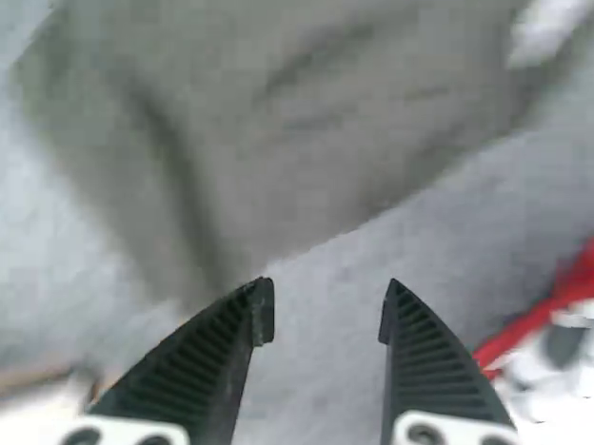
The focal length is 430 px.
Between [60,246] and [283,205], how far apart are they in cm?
10.6

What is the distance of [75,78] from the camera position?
0.584 feet

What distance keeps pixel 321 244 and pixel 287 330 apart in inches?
2.01

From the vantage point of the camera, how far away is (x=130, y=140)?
0.188 meters

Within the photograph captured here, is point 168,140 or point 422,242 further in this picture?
point 422,242

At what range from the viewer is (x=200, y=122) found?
0.186 metres

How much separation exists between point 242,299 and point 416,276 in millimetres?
125

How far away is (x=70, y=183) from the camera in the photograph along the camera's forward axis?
0.193 m

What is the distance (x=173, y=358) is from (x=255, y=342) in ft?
0.107

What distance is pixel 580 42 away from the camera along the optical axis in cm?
17.8

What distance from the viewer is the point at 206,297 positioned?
0.216 meters

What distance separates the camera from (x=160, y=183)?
0.195 metres

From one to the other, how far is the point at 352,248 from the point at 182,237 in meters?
0.082

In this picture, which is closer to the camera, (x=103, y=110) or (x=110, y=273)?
(x=103, y=110)

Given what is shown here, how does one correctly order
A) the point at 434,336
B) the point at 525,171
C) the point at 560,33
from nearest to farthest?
the point at 434,336 → the point at 560,33 → the point at 525,171

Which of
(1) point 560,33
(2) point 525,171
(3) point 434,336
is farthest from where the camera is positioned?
(2) point 525,171

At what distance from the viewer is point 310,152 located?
0.193 meters

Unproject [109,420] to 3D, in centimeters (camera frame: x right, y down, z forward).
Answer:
(-3.2, 3.4, 7.4)

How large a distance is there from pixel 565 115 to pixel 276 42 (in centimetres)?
13.2

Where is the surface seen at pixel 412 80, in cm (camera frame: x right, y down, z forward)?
(4.9, -6.1, 18.3)

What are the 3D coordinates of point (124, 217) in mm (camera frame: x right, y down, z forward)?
(-80, -2, 200)

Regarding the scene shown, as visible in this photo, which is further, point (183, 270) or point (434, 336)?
point (183, 270)

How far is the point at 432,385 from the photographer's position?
0.286 ft
